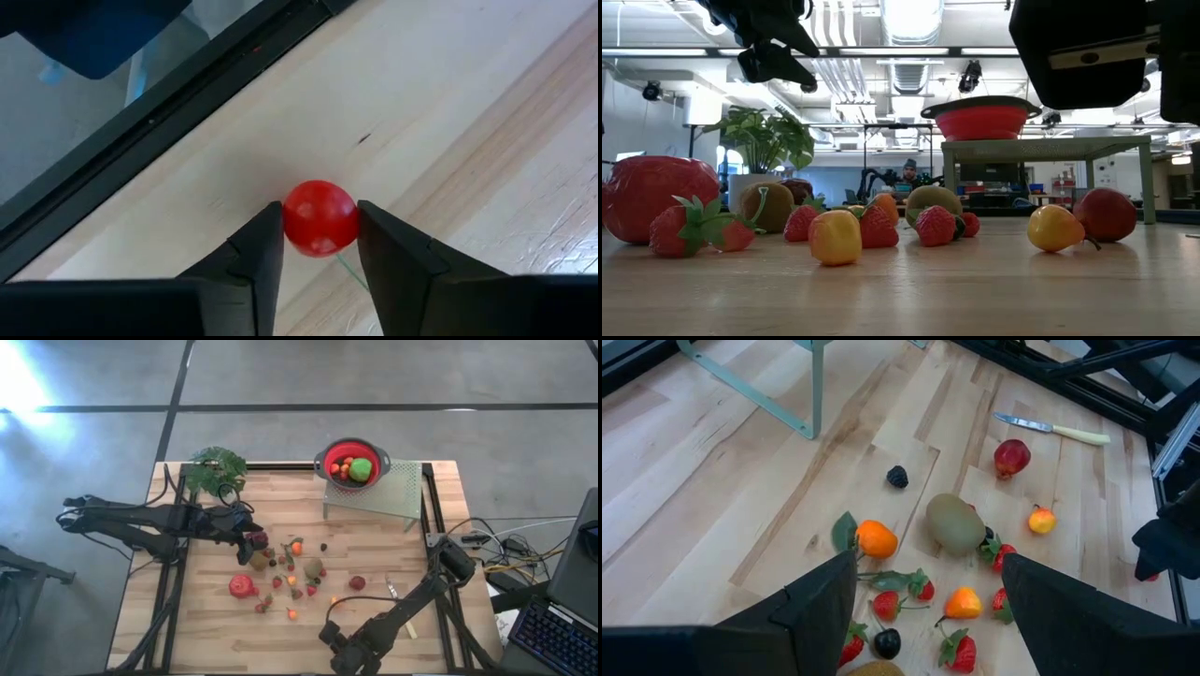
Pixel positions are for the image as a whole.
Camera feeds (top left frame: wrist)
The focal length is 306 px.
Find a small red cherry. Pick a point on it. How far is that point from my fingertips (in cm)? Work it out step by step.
Where the fingertips would meet: at (325, 219), depth ≈ 10.9 cm
Small red cherry: at (319, 217), depth ≈ 9.2 cm
Ahead = object depth − fingertip depth = 9.2 − 10.9 = -1.7 cm
Right of the fingertips ≈ -0.3 cm
Down from the fingertips ≈ -0.3 cm
Distance = √(ahead² + right² + down²) = √((-1.7)² + (-0.3)² + (-0.3)²) = 1.8 cm
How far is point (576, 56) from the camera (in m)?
0.128
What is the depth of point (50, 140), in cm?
10.1
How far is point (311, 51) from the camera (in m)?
0.112
